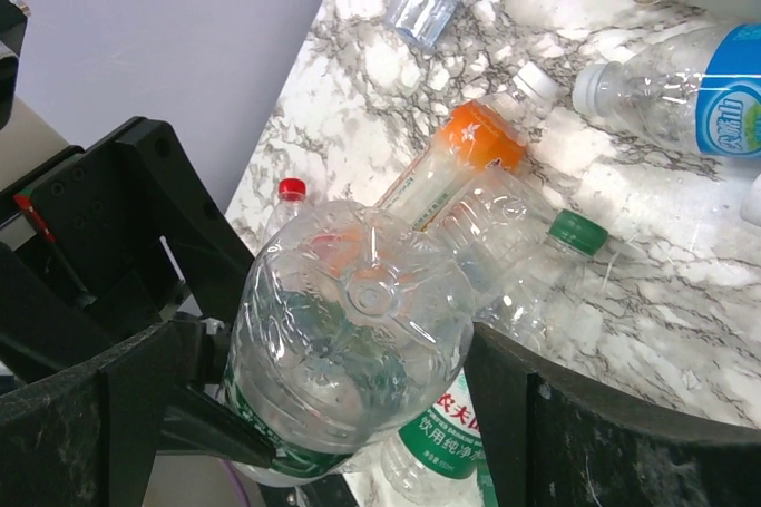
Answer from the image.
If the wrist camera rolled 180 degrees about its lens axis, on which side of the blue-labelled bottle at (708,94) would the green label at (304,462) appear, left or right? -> right
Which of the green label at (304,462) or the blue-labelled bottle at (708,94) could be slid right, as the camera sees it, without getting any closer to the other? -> the blue-labelled bottle
